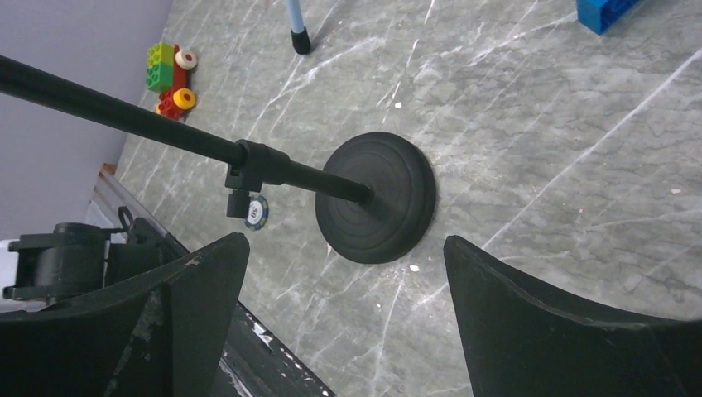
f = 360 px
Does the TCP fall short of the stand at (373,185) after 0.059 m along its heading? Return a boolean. True
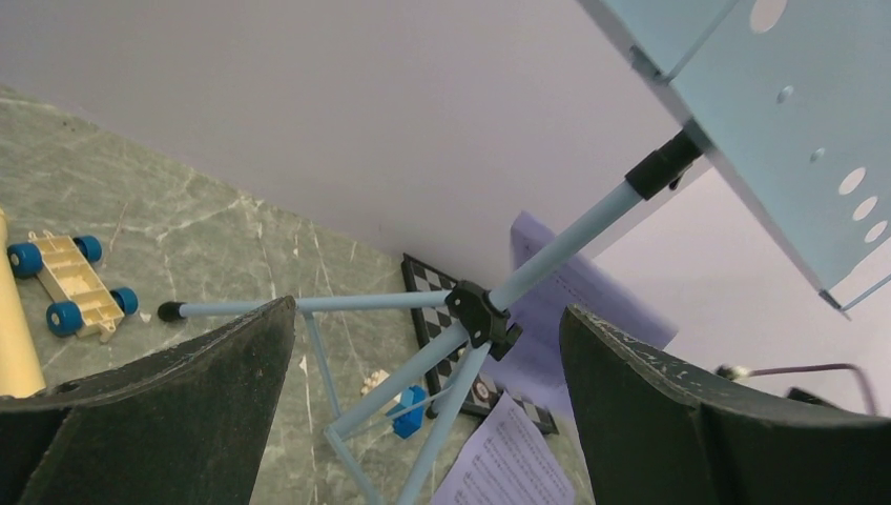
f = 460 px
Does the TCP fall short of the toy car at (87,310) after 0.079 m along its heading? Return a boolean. True
